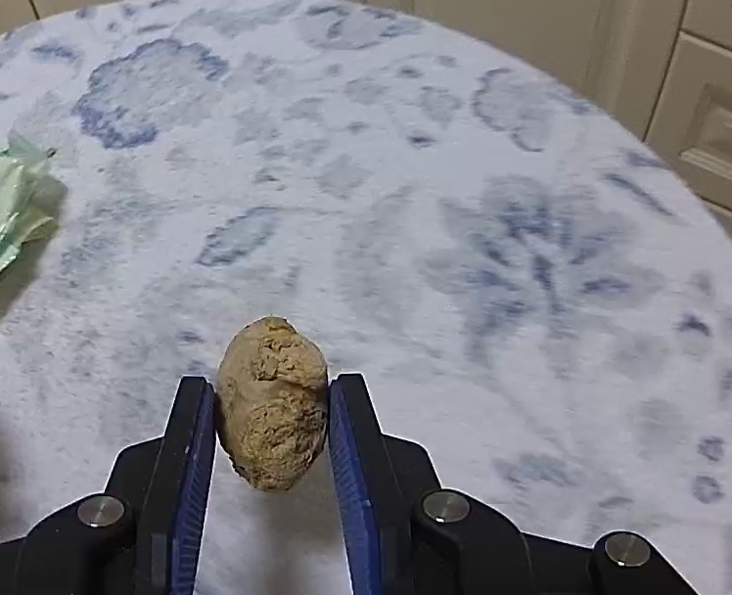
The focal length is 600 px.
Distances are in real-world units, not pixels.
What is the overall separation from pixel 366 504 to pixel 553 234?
0.140 meters

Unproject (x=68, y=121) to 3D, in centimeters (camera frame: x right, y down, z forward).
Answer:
(-13.2, -7.8, 23.8)

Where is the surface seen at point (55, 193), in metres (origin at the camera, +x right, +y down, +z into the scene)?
(-0.123, -0.040, 0.215)

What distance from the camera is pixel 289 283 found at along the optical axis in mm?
189

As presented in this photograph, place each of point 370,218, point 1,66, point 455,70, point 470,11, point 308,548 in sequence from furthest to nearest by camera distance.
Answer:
1. point 470,11
2. point 1,66
3. point 455,70
4. point 370,218
5. point 308,548

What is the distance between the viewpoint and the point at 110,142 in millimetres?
229

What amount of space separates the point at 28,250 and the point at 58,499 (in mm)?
99

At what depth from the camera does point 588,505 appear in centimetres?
14.9

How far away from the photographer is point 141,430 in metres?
0.163

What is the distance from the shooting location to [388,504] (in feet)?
0.270

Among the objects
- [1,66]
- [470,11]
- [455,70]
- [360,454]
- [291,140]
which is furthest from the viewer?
[470,11]

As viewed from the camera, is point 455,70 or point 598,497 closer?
point 598,497

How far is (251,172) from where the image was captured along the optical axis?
216 mm

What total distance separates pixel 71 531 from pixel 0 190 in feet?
0.550

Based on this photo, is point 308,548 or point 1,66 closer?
point 308,548

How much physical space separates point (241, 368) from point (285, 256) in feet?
0.269

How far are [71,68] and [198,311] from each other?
0.170m

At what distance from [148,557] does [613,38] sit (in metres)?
0.717

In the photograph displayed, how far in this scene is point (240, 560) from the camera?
0.143 meters

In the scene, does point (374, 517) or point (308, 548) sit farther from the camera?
point (308, 548)

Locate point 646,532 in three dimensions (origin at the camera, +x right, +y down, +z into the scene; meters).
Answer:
(0.078, 0.064, 0.143)

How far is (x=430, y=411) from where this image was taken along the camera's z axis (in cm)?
16.5

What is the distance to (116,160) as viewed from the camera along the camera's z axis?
0.223 metres
